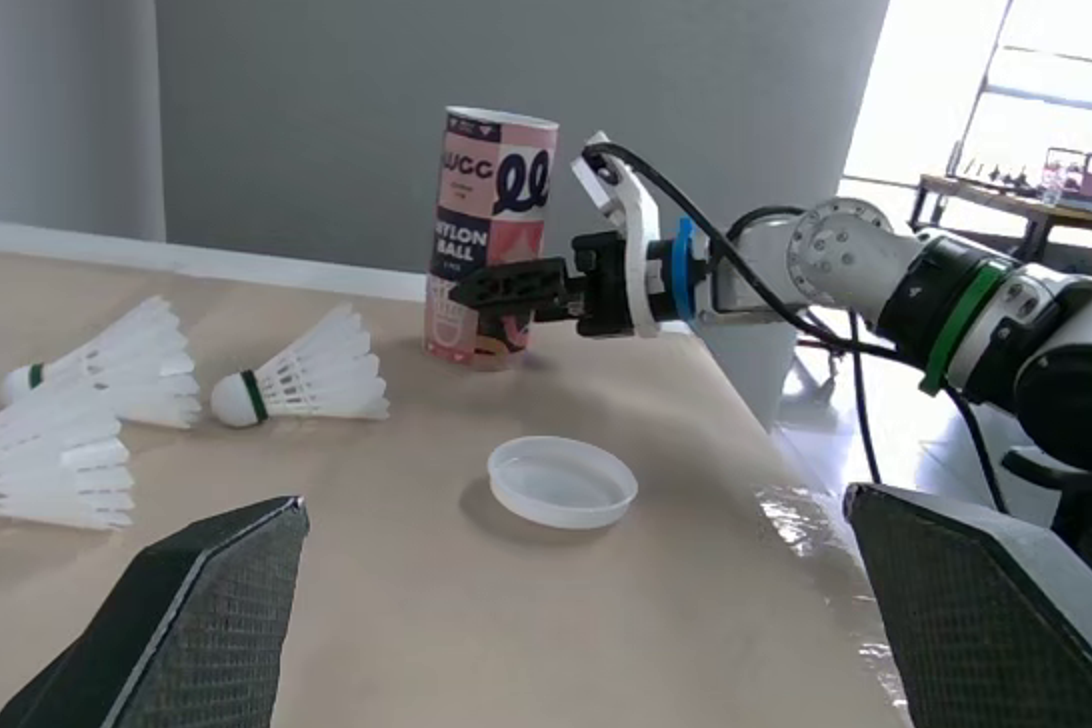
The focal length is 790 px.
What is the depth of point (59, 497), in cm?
27.1
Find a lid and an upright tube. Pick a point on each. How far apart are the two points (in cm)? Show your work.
Lid: pixel (563, 483), depth ≈ 36.5 cm
Upright tube: pixel (497, 183), depth ≈ 45.4 cm
Offset across the image ≈ 17.3 cm
Depth offset = 45.4 - 36.5 = 8.9 cm
Total distance = sqrt(offset across the image^2 + depth offset^2) = sqrt(17.3^2 + 8.9^2) = 19.5 cm
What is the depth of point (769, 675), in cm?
26.5
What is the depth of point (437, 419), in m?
0.42
